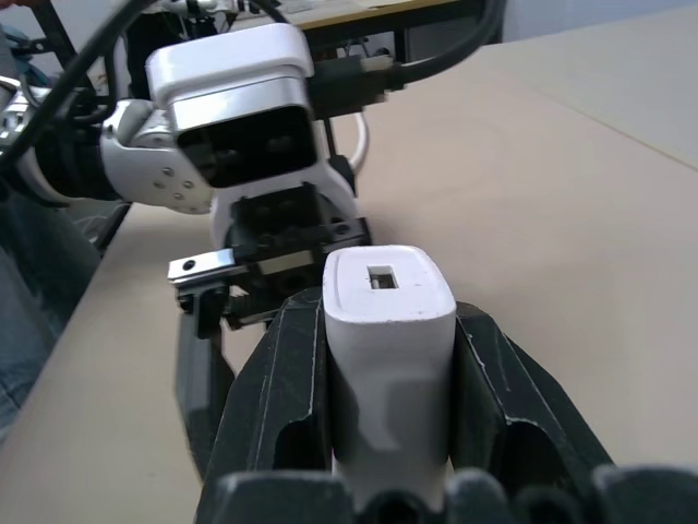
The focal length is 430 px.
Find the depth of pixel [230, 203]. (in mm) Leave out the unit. 157
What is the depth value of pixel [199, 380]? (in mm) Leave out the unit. 125
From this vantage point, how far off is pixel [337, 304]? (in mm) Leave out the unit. 72
